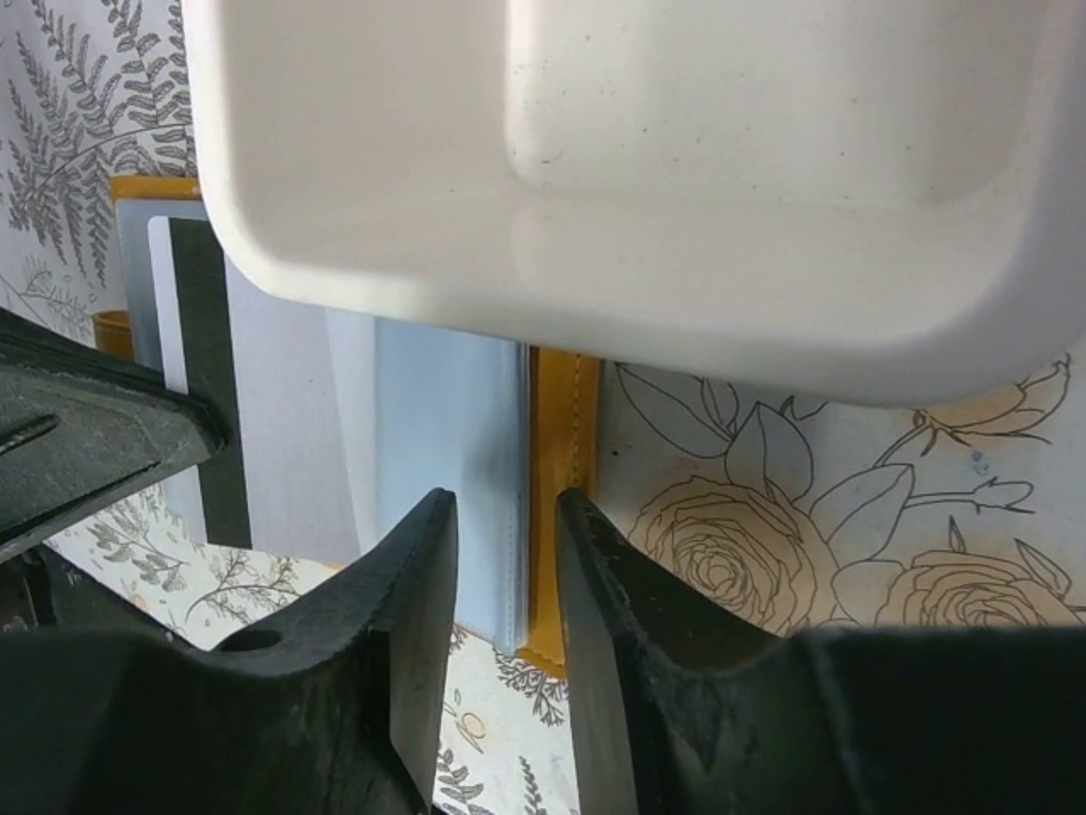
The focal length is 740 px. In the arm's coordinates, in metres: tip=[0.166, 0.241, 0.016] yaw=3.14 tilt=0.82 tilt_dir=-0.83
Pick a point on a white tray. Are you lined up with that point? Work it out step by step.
White tray: pixel (818, 196)
Spot straight below the gripper: (507, 504)
Error right in the image ≈ 0.052 m
Error up in the image ≈ 0.061 m
Image right, in the arm's axes = (cos(yaw), sin(yaw)) = (cos(3.14), sin(3.14)) = (-1.000, 0.002)
Image up, in the arm's axes = (-sin(yaw), cos(yaw)) = (-0.002, -1.000)
Move = error right × image right + error up × image up = 0.052 × (-1.000, 0.002) + 0.061 × (-0.002, -1.000) = (-0.052, -0.061) m
Goal = tip + move = (0.166, 0.241) + (-0.052, -0.061) = (0.114, 0.180) m
Length of the move = √((-0.052)² + (-0.061)²) = 0.080 m
Lined up (within 0.02 m)? 0.080 ≥ 0.02, so no
